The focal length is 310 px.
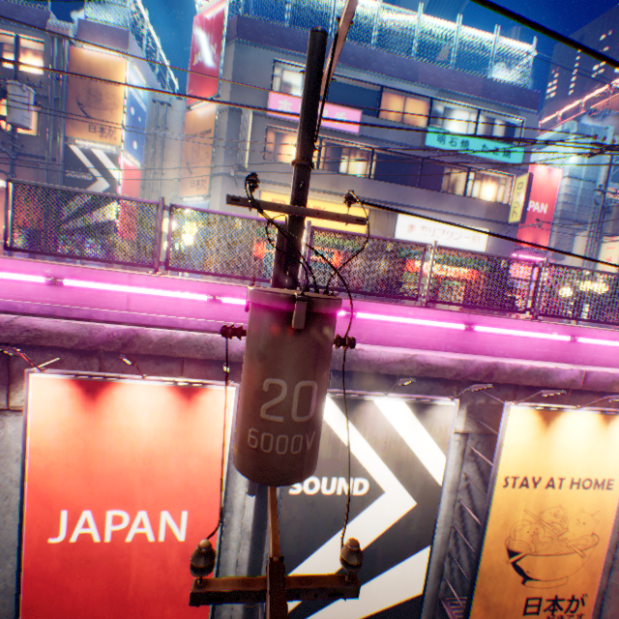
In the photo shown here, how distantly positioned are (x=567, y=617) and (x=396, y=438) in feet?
17.2

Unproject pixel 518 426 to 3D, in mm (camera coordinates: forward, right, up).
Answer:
(5211, 3526, -1962)

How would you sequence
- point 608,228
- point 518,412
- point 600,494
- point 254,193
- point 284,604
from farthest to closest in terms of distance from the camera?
point 608,228 → point 254,193 → point 600,494 → point 518,412 → point 284,604

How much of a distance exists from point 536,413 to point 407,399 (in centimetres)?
236

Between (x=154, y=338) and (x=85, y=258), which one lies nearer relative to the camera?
(x=154, y=338)

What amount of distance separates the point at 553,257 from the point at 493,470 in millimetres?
19779

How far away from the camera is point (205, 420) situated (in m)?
4.41

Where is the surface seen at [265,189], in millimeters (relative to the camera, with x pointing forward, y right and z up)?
(15211, -2163, 5918)

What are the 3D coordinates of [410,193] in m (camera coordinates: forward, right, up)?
(16.33, 5.33, 6.10)

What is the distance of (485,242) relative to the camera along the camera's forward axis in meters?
17.4

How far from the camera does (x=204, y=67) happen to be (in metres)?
15.3

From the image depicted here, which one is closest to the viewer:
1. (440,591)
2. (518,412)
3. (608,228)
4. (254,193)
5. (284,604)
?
(284,604)

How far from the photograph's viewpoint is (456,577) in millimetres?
6188

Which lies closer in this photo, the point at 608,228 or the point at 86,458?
the point at 86,458

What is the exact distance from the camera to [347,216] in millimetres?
3482

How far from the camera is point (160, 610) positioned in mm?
4629

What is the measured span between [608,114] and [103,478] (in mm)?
37799

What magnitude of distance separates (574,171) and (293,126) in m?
17.6

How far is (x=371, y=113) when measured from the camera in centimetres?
1620

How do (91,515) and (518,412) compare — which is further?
(518,412)

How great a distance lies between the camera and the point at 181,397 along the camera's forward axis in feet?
14.2

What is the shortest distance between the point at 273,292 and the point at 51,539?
5008mm

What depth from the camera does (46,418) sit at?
4.09m
